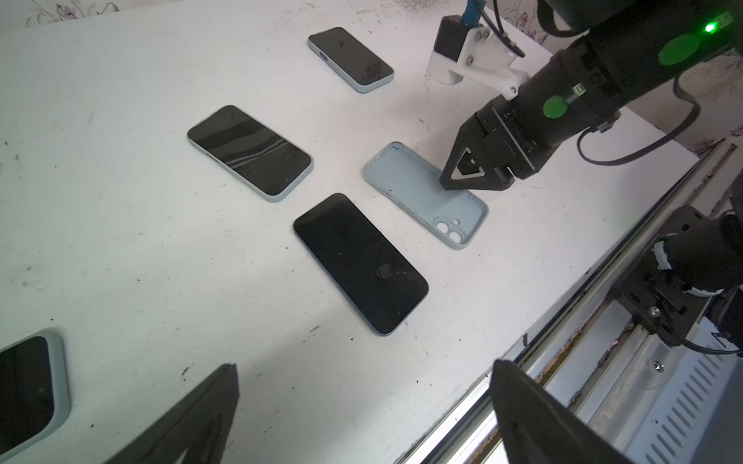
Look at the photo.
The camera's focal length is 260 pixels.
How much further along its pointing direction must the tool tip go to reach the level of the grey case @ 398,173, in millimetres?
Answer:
266 mm from the fingertips.
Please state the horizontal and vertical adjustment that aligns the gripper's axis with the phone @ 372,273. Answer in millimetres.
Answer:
Go 9 mm right and 69 mm down.
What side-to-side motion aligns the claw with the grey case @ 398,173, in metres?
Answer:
0.045 m right, approximately.
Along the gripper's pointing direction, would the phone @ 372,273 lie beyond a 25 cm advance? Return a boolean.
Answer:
false
